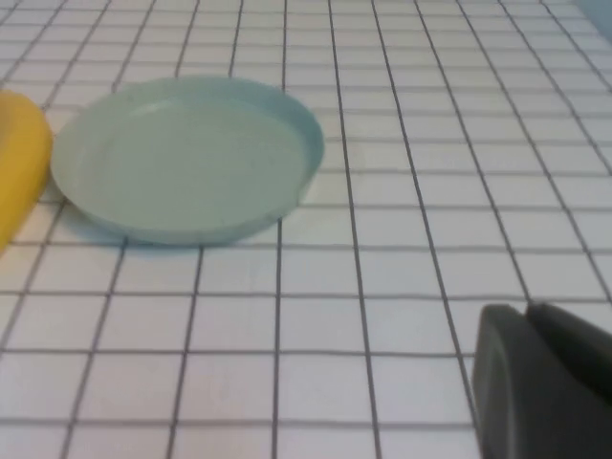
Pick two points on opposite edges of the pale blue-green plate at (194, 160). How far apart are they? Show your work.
Real size ~ 19.1 cm
Opposite edges: (52, 160), (320, 160)
Size in pixels = 320 - 52 = 268 px
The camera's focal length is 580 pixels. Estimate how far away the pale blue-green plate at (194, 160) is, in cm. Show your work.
Depth = focal length * real size / size in pixels = 580 * 19.1 / 268 = 41.3 cm
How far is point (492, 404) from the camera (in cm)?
10.6
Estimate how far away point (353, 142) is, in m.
0.473
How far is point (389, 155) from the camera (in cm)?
46.0
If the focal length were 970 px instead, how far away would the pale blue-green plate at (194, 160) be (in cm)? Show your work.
Depth = focal length * real size / size in pixels = 970 * 19.1 / 268 = 69.1 cm
